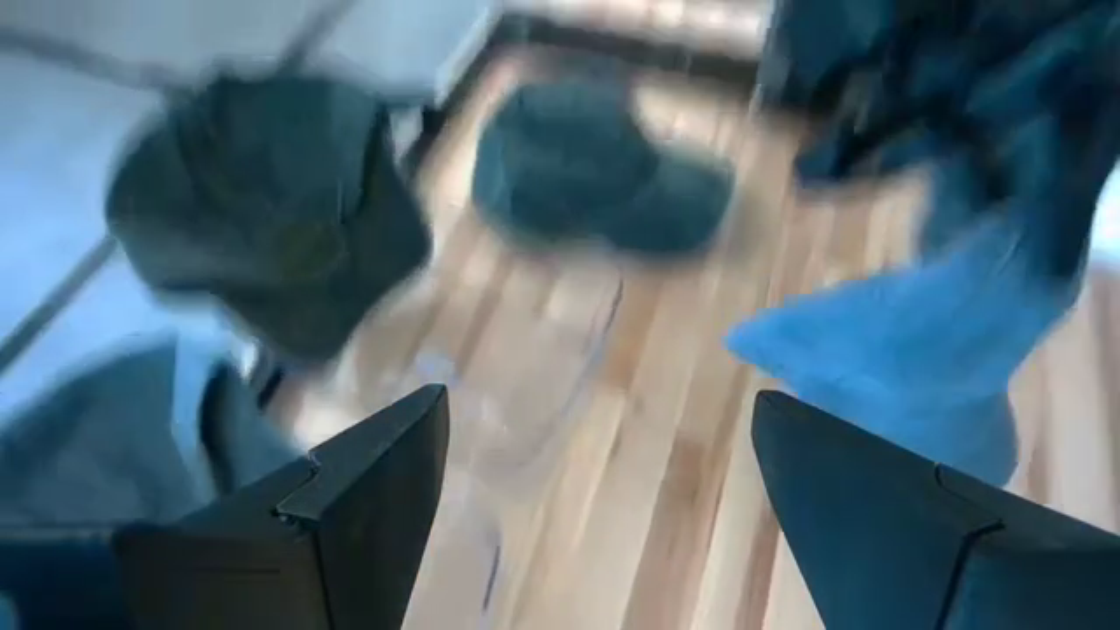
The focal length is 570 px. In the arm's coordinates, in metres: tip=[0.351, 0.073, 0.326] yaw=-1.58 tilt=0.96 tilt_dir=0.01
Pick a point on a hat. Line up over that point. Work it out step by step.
Hat: pixel (578, 181)
Where the gripper would land: (596, 627)
Offset right in the picture ≈ -0.006 m
Offset up in the picture ≈ 0.329 m
Picture right, in the arm's axes = (cos(yaw), sin(yaw)) = (cos(-1.58), sin(-1.58)) = (-0.009, -1.000)
Picture up, in the arm's axes = (-sin(yaw), cos(yaw)) = (1.000, -0.009)
Move = offset right × picture right + offset up × picture up = -0.006 × (-0.009, -1.000) + 0.329 × (1.000, -0.009) = (0.329, 0.003) m
New position = tip + move = (0.351, 0.073) + (0.329, 0.003) = (0.680, 0.076) m
Length of the move = √(0.329² + 0.003²) = 0.329 m
Lined up already (within 0.02 m)? 0.329 ≥ 0.02, so no
